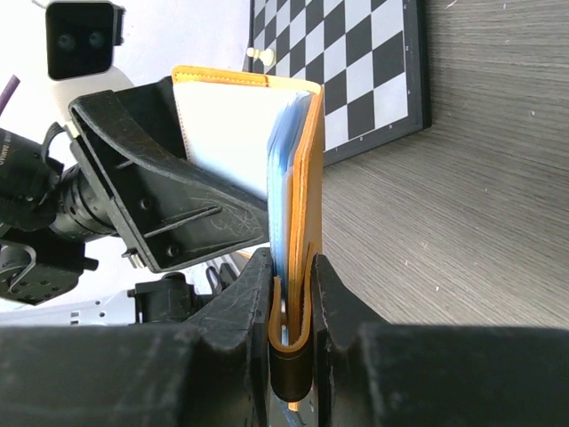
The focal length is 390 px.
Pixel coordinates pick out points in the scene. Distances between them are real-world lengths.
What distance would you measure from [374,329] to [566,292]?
0.722 feet

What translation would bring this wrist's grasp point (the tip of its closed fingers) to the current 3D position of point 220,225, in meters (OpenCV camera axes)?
(-0.037, -0.011, 0.054)

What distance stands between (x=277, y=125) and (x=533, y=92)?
0.610ft

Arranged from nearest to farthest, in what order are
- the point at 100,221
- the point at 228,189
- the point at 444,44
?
the point at 228,189 < the point at 100,221 < the point at 444,44

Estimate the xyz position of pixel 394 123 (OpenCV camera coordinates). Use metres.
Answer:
(0.086, -0.071, 0.297)

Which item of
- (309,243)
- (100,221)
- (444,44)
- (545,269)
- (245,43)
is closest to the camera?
(309,243)

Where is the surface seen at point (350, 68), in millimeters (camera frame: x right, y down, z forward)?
(61, -134, 351)

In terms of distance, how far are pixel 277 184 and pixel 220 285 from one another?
52.9 centimetres

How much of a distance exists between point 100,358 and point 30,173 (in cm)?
26.0

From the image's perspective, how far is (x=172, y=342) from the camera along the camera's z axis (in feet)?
0.119

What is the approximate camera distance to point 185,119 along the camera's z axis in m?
0.182

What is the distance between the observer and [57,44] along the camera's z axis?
20.4cm

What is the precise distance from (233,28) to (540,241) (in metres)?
0.628

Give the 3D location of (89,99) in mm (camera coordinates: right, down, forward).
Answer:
(-98, -57, 196)

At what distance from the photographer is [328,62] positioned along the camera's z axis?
383mm

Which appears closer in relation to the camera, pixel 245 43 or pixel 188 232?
pixel 188 232

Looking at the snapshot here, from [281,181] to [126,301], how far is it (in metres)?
0.430

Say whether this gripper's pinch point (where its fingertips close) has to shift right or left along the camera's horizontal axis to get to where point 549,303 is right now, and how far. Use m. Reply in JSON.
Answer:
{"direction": "right", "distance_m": 0.145}

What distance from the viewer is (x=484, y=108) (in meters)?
0.251

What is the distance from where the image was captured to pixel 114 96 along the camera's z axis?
0.204m

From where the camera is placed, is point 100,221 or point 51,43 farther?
point 100,221

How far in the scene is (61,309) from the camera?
1.500 feet

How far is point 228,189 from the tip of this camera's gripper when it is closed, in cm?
5.7

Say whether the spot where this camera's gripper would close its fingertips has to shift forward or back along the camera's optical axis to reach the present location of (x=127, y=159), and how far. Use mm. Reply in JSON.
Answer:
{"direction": "forward", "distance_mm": 59}

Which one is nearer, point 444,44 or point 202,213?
point 202,213

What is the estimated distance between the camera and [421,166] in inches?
11.60

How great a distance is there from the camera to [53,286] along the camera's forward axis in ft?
1.016
